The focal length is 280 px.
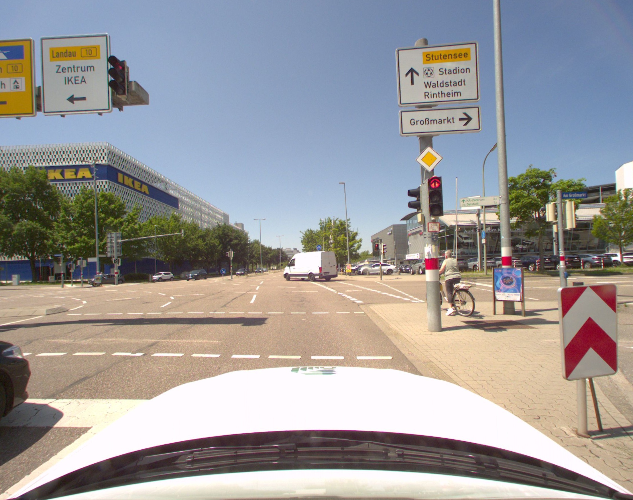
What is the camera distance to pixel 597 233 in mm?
25850

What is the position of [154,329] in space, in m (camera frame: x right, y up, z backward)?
(-3.73, -1.82, -6.24)

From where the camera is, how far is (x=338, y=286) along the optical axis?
1736 cm

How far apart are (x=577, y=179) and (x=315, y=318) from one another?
72.1ft

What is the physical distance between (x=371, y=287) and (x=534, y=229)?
1576 centimetres

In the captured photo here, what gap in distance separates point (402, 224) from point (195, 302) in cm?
7108

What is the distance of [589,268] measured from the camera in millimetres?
24338

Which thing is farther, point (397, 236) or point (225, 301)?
point (397, 236)

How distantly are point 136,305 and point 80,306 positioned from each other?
253cm

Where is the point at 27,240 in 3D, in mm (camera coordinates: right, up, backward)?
(-43512, 1369, -40942)

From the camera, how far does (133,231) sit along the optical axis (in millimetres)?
46785

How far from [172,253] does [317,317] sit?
5465 centimetres

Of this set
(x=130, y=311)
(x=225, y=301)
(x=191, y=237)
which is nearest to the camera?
(x=130, y=311)

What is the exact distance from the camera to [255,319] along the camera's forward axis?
7419 millimetres

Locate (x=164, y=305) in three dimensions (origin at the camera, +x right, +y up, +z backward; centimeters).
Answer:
(-591, -214, -1059)

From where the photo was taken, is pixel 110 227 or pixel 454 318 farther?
pixel 110 227

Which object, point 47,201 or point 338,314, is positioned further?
point 47,201

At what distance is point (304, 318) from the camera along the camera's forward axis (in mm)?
7558

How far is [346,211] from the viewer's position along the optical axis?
30583 mm

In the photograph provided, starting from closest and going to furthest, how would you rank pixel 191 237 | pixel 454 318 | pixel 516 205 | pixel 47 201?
pixel 454 318
pixel 516 205
pixel 47 201
pixel 191 237

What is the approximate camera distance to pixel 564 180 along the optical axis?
65.7ft

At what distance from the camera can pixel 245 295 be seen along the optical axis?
13536 millimetres

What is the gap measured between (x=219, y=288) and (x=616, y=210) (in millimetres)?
33312
